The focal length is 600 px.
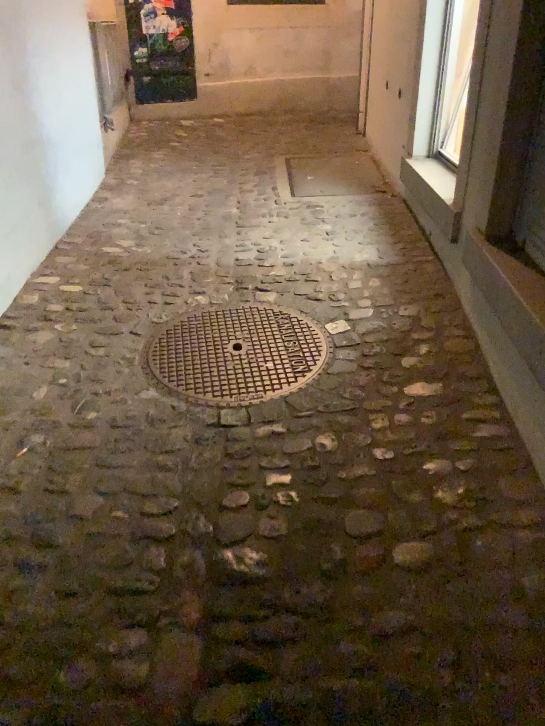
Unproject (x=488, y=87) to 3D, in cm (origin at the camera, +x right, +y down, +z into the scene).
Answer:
(72, -89, 199)

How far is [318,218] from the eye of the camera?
134 inches

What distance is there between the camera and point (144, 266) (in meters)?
2.90

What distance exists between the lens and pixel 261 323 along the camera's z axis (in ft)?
8.04

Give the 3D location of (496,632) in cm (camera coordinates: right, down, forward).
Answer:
(47, 58, 125)

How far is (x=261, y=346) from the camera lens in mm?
2303

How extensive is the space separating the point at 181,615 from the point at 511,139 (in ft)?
5.67

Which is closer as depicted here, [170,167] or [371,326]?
[371,326]

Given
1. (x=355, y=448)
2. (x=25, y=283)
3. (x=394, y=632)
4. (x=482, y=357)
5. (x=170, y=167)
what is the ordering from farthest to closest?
(x=170, y=167)
(x=25, y=283)
(x=482, y=357)
(x=355, y=448)
(x=394, y=632)

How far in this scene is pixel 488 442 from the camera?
1743mm

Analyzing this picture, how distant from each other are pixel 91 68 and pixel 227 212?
128 cm

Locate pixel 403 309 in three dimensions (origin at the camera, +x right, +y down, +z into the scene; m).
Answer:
(0.54, -0.19, 2.46)

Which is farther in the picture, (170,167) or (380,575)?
(170,167)

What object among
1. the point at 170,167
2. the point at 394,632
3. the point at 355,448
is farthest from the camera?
the point at 170,167

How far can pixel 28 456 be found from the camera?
176cm

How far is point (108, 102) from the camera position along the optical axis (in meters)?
4.46

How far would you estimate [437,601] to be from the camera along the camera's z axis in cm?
132

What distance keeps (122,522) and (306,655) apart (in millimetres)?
592

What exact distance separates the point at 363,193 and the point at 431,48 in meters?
0.91

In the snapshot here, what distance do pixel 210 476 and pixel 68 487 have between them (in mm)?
390

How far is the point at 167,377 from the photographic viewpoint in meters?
2.15

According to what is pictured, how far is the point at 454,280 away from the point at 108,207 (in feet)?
6.87

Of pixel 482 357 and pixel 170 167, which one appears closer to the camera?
pixel 482 357
